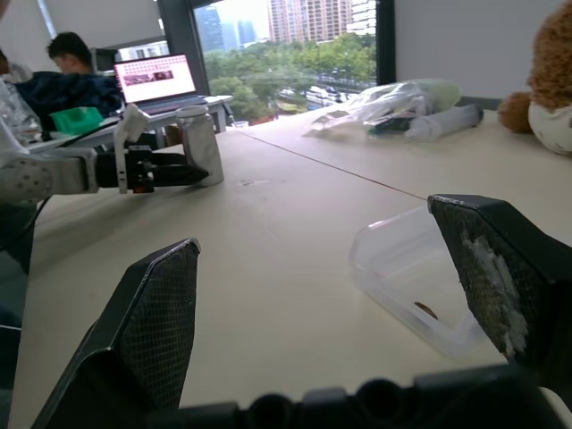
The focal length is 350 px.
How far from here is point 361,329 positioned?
0.706 ft

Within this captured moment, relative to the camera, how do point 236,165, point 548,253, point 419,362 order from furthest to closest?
point 236,165
point 419,362
point 548,253

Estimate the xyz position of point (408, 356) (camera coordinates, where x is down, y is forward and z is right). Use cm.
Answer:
(8.0, 19.5, 7.0)

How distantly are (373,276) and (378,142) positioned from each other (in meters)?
0.371

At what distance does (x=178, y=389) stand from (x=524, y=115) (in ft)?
1.818

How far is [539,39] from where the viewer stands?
1.224 feet

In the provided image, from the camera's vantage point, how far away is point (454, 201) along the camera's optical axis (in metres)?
0.086

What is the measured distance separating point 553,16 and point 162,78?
1.563 metres

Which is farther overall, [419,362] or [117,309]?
[419,362]

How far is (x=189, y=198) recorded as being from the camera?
43.2 centimetres

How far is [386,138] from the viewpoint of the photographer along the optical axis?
0.591 m

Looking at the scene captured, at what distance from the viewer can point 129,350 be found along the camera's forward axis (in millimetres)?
61

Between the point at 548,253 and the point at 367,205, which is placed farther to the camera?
the point at 367,205

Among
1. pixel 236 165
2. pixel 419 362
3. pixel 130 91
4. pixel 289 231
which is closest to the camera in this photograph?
pixel 419 362

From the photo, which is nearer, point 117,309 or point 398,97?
point 117,309

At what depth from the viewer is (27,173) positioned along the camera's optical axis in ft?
1.340

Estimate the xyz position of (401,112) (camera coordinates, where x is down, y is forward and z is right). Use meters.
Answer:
(-0.161, 0.566, 0.191)

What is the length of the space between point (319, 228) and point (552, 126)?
0.978 feet

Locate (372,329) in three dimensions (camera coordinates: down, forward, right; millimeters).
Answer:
(72, 215, 55)

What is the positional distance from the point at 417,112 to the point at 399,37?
1.185ft

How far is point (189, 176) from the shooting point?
473 mm

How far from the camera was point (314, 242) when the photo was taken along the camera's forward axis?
316 mm
